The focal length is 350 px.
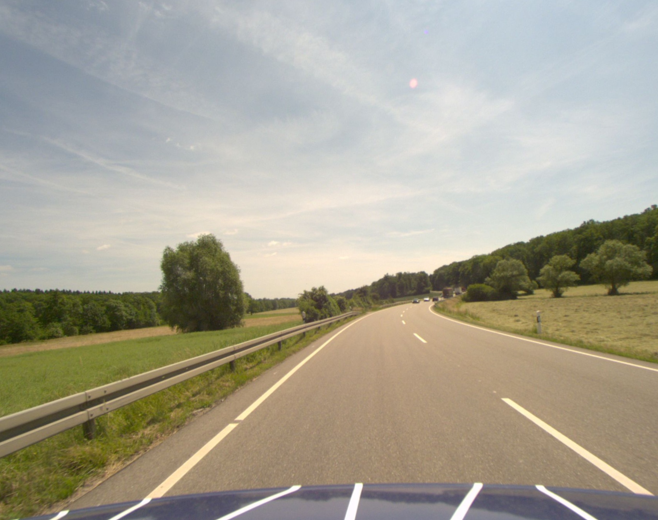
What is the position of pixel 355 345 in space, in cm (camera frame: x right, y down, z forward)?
(108, 337, 1357)

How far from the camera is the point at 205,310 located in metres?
56.0

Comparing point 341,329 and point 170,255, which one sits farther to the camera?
point 170,255

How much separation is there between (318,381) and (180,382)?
2.85 metres

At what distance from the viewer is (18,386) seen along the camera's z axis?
51.0 ft

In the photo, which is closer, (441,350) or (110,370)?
(441,350)

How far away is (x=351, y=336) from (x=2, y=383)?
16.1 metres

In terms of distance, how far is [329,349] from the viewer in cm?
1241

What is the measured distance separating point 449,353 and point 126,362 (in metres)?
19.6

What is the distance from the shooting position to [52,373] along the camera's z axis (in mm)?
18593

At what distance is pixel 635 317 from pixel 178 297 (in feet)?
181

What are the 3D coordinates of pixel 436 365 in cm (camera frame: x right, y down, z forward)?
(279, 273, 871)

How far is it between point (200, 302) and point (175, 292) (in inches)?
165

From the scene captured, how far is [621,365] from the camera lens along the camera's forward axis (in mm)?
7710

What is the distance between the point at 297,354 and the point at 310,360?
58.1 inches

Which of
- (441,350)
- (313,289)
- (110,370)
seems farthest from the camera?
(313,289)

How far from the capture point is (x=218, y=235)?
59395 mm

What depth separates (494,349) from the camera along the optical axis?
36.8 ft

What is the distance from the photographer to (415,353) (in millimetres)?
11038

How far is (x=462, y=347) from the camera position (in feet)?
39.1

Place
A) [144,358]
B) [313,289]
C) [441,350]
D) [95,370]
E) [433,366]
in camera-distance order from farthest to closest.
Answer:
[313,289] → [144,358] → [95,370] → [441,350] → [433,366]

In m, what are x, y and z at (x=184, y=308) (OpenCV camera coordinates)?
(-21.47, 7.45, 54.52)

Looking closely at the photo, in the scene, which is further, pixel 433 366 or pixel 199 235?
pixel 199 235
